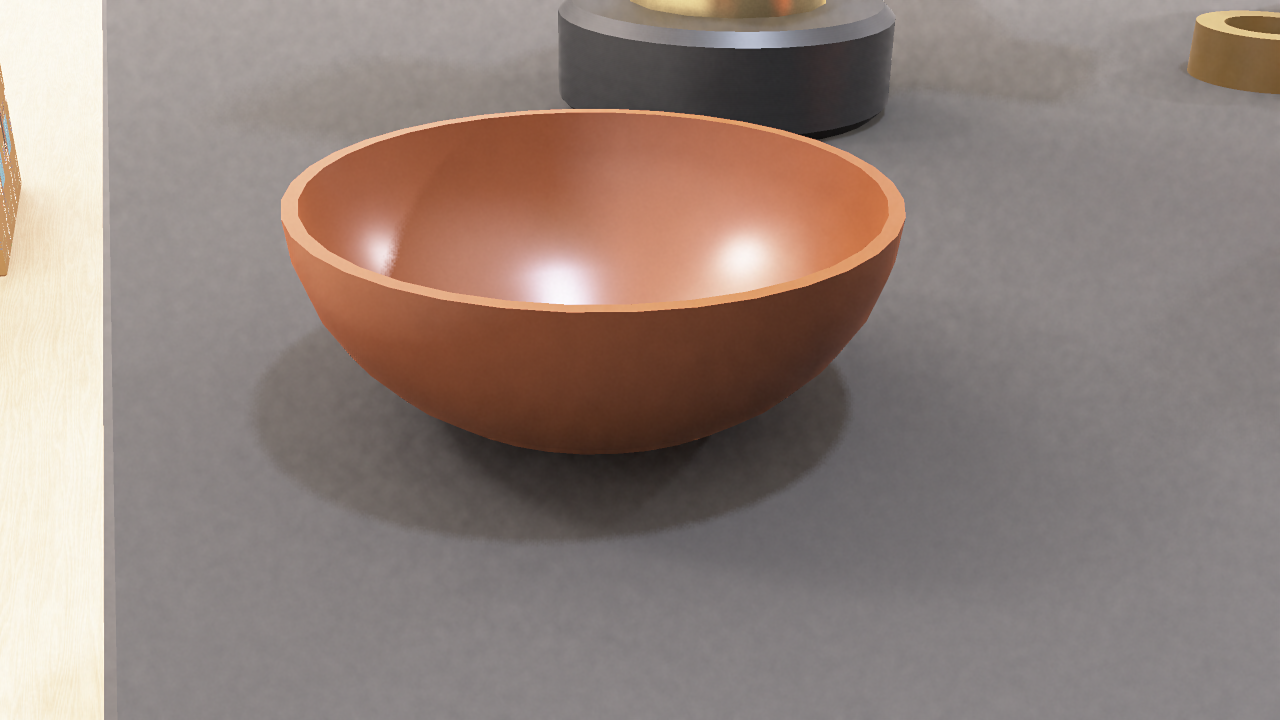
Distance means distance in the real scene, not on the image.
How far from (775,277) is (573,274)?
1.80 inches

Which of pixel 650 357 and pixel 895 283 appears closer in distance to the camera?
pixel 650 357

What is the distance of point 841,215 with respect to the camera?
0.944 feet

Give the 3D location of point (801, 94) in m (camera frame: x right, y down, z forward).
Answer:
(0.049, -0.080, 0.432)

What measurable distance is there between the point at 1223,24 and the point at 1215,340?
0.255 metres

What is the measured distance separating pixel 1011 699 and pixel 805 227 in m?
0.125

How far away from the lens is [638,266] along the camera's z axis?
12.40 inches

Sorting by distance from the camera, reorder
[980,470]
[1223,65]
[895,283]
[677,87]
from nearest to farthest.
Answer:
[980,470] < [895,283] < [677,87] < [1223,65]

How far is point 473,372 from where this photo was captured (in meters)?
0.225

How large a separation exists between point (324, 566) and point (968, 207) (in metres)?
0.227

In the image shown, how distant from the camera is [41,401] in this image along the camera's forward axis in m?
1.818

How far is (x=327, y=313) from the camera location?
241 millimetres

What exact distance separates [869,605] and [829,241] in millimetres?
94

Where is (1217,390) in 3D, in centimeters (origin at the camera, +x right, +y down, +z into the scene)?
(11.7, 0.6, 28.9)

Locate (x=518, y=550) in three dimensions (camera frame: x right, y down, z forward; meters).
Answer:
(-0.020, 0.031, 0.232)

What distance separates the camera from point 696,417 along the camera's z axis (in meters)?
0.236

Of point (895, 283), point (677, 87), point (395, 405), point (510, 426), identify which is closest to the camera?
point (510, 426)

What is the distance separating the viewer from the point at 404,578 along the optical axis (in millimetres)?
224

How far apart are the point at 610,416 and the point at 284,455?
6.7 centimetres

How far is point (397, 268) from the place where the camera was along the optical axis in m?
0.294

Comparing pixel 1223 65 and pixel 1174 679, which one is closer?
pixel 1174 679

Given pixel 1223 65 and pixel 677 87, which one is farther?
pixel 1223 65

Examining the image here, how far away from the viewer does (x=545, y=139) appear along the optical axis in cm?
31.6
